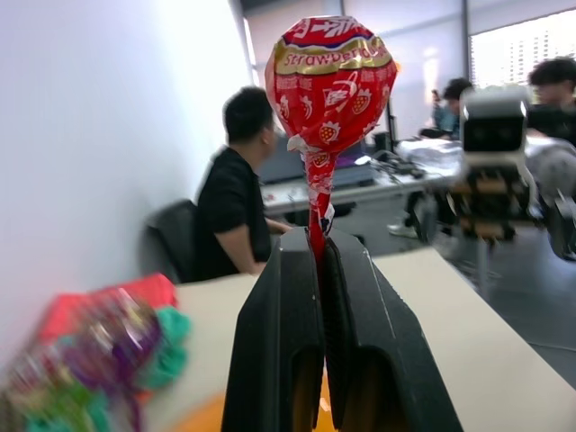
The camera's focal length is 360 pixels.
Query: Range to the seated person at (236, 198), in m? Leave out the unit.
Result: 0.975
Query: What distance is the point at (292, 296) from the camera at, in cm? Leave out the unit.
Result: 6.5
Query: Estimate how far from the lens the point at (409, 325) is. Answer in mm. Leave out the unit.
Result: 62
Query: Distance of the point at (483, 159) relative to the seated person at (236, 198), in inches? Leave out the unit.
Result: 29.9
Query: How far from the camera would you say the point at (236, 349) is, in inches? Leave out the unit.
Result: 2.4
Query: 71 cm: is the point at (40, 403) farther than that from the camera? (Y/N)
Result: N.
